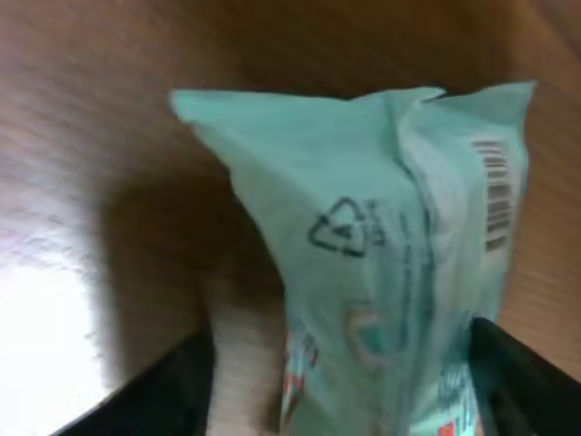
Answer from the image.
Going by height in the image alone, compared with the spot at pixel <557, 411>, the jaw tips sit higher.
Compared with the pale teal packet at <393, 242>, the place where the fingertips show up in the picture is lower.
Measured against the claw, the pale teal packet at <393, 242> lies right.
